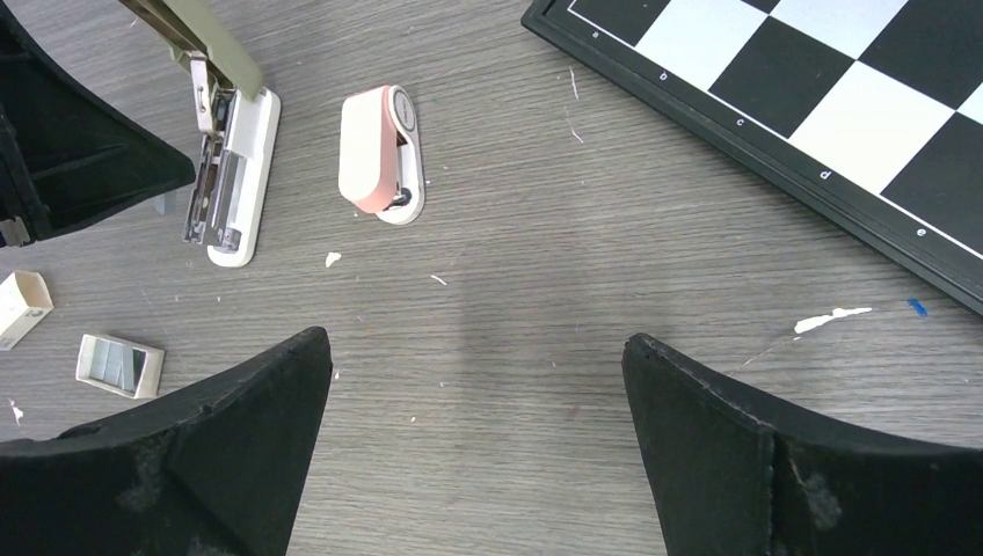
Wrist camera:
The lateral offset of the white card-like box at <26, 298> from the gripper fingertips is 12 inches to the left.
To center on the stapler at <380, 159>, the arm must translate left.
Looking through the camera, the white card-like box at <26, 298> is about 13 inches away.
